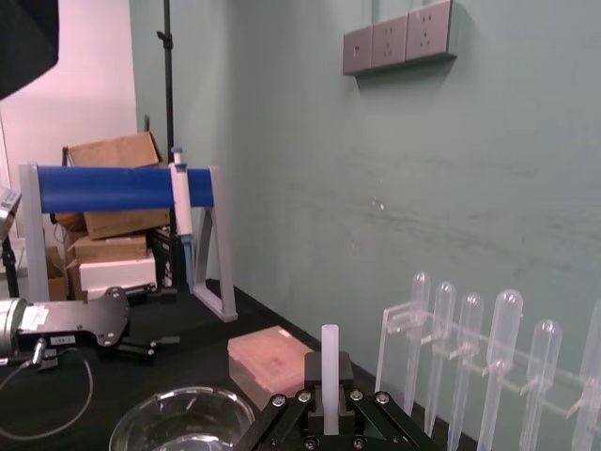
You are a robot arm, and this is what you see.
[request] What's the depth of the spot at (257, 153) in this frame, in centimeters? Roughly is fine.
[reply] I'd estimate 123 cm.
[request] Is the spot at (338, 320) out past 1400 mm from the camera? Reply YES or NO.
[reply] NO
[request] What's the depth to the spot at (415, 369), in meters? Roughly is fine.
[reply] It's 0.30 m away.
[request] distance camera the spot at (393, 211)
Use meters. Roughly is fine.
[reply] Depth: 0.81 m.
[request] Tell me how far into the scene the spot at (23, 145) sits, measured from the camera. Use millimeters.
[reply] The depth is 2123 mm.
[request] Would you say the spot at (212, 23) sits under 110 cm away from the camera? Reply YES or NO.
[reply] NO
